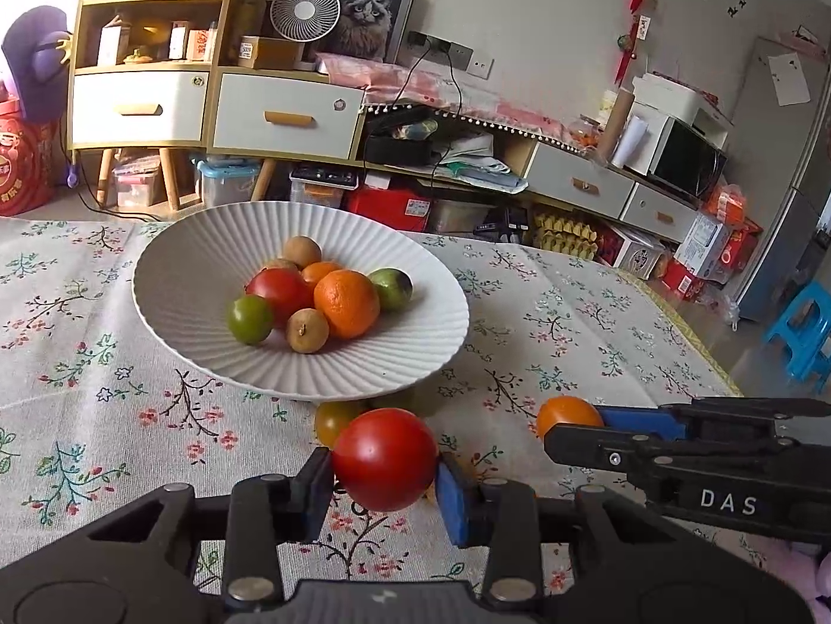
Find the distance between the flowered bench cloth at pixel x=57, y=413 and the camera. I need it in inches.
approx. 7.4 inches
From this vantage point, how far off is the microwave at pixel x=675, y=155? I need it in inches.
approx. 48.6 inches
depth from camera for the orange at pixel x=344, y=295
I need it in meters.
approx. 0.253 meters
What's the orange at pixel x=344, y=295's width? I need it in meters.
approx. 0.034 meters
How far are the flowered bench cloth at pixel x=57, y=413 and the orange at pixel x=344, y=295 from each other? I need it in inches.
approx. 6.9 inches
